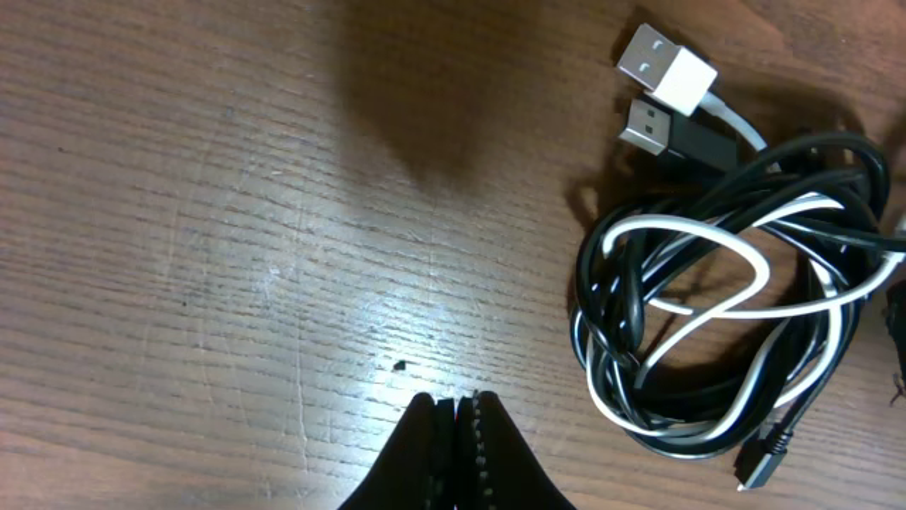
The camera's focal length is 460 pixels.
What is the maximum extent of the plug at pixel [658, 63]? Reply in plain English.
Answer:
Looks like 2.4 centimeters.
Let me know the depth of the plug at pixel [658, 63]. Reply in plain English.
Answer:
11.8 centimeters or so.
